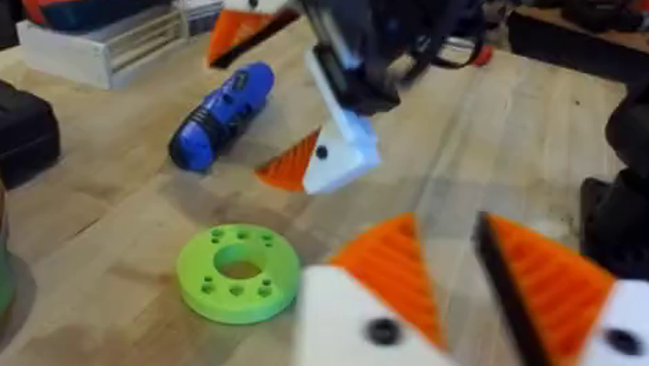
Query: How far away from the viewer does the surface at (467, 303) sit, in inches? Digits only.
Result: 15.3
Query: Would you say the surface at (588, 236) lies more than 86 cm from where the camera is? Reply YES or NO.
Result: NO
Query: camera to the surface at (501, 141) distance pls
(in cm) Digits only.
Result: 62.5
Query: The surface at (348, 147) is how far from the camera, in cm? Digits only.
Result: 35.2
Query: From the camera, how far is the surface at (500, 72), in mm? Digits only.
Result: 823
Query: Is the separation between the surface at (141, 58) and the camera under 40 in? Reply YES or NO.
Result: YES
